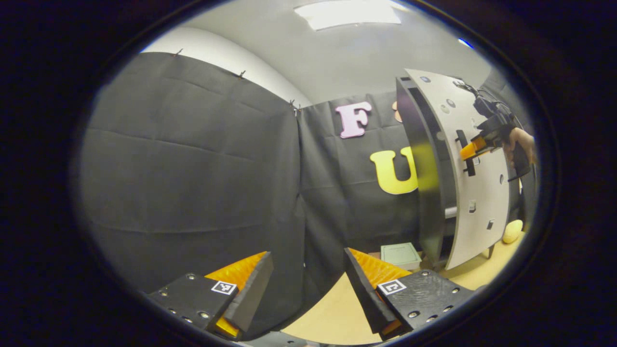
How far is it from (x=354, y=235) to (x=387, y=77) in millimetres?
2635

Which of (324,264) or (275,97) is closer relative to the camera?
(324,264)

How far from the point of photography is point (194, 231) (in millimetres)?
454

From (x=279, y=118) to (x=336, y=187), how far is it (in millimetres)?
738

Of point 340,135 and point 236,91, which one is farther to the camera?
point 340,135

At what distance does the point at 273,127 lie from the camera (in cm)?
104.5

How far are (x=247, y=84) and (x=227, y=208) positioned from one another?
0.972 m

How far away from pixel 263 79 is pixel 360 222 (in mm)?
1945

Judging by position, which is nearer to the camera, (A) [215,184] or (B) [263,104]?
(A) [215,184]

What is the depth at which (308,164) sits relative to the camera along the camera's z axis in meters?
1.161

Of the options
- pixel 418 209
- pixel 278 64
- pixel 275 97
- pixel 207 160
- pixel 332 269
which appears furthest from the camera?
pixel 278 64

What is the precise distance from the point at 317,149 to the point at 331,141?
0.127 metres

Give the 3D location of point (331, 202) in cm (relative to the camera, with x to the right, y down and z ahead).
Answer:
(16.9, 21.5, 103.1)

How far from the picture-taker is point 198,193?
0.518m

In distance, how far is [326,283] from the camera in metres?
0.949

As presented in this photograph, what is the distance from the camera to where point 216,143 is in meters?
0.640

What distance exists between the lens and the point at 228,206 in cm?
62.8

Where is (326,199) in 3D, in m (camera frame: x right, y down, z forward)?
(0.137, 0.191, 1.049)

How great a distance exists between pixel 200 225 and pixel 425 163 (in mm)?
969

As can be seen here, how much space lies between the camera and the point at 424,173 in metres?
0.537

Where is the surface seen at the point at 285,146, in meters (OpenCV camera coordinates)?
(-0.161, -0.244, 1.120)

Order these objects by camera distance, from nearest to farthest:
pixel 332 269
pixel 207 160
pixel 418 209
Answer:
pixel 207 160, pixel 418 209, pixel 332 269

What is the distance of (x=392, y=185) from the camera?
86.8 centimetres
